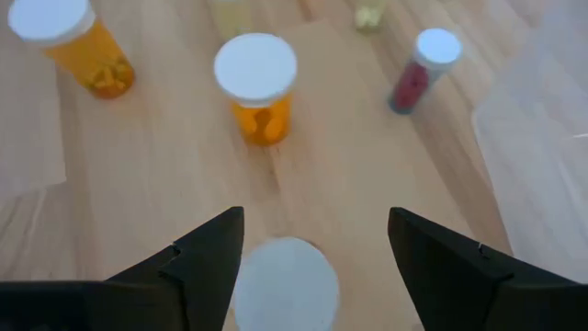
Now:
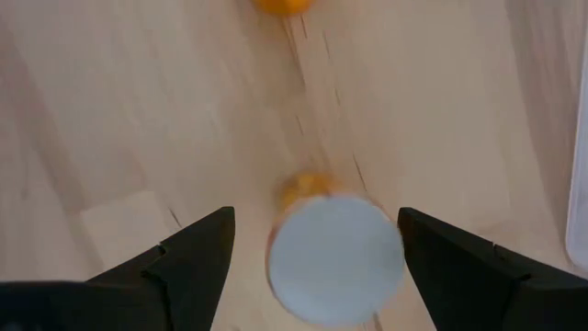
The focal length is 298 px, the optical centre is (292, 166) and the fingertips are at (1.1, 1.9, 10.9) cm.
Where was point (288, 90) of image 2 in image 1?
[267, 193]
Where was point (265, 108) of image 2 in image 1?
[250, 205]
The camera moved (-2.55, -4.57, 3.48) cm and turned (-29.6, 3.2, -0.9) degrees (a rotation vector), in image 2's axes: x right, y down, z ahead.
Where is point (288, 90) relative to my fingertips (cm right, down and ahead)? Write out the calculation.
In image 1: (267, 193)
Lens distortion: small
Corrected for the turn = (267, 193) rotated by (29.6, -3.2, 0.9) degrees = (247, 30)
Shift in y = 30 - 90 = -60 px
Pixels from centre = 30 - 166 = -136 px
Depth = (focal length · move down - pixels from centre · move ahead) / shift = (298 · (-4.57) - (-136) · 3.48) / (-60) = (-1361.86 - (-473.28)) / (-60) = -888.58 / (-60) = 14.8 cm
Right of the camera = (x - centre x) · depth / focal length = (288 - 292) · 14.8 / 298 = -0.2 cm
Down from the camera = (y - centre y) · depth / focal length = (90 - 166) · 14.8 / 298 = -3.8 cm
Offset = (right, down, depth) - fingertips = (-0.2, -3.8, 14.8) - (1.1, 1.9, 10.9) = (-1.3, -5.7, 3.9) cm
Between the fingers? no
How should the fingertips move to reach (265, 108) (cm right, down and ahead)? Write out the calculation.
In image 1: (250, 205)
Lens distortion: small
Corrected for the turn = (250, 205) rotated by (29.6, -3.2, 0.9) degrees = (229, 43)
Shift in y = 43 - 108 = -65 px
Pixels from centre = 43 - 166 = -123 px
Depth = (focal length · move down - pixels from centre · move ahead) / shift = (298 · (-4.57) - (-123) · 3.48) / (-65) = (-1361.86 - (-428.04)) / (-65) = -933.82 / (-65) = 14.4 cm
Right of the camera = (x - centre x) · depth / focal length = (265 - 292) · 14.4 / 298 = -1.3 cm
Down from the camera = (y - centre y) · depth / focal length = (108 - 166) · 14.4 / 298 = -2.8 cm
Offset = (right, down, depth) - fingertips = (-1.3, -2.8, 14.4) - (1.1, 1.9, 10.9) = (-2.4, -4.7, 3.5) cm
Between the fingers? no
